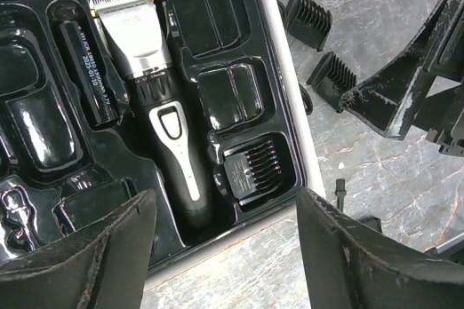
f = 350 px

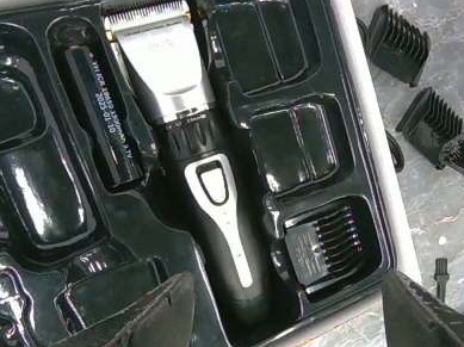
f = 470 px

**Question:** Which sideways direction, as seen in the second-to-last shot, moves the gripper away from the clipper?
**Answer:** right

